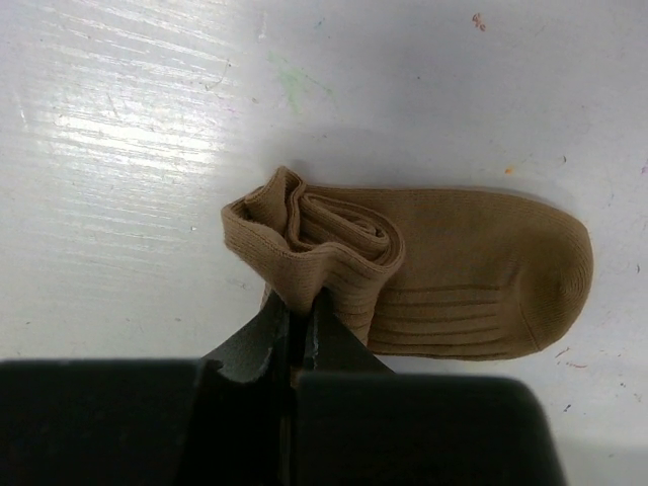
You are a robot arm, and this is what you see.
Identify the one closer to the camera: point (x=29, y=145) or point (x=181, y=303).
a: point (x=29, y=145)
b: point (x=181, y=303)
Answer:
a
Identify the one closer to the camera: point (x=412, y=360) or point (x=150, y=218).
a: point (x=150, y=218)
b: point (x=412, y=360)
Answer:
a
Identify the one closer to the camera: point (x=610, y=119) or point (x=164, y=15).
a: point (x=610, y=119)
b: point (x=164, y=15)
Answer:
b
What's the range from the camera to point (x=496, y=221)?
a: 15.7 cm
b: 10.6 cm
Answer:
a
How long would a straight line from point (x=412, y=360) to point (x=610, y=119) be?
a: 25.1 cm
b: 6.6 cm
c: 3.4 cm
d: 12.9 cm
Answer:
d
